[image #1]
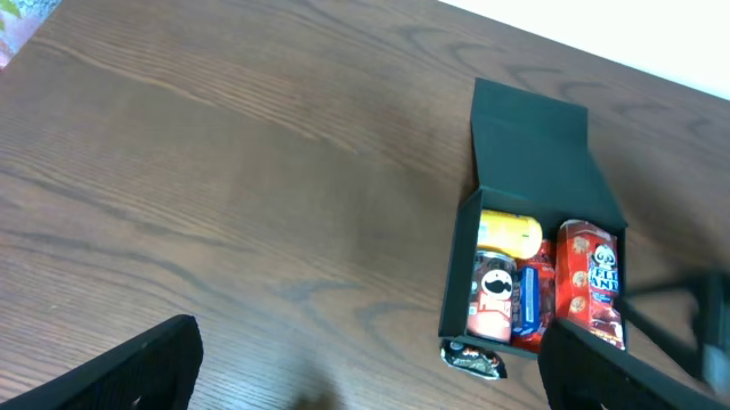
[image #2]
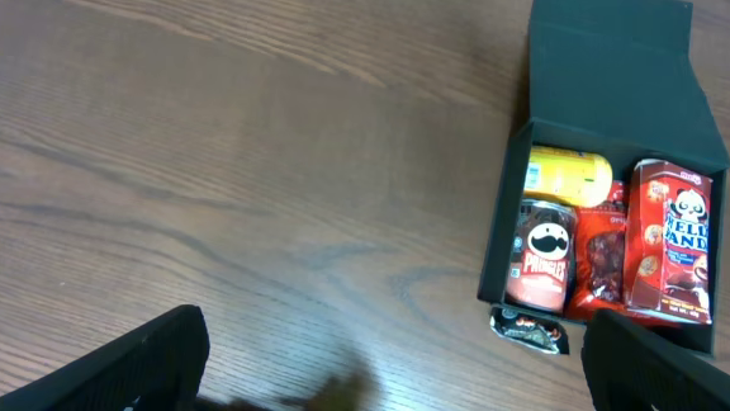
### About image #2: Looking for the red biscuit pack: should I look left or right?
right

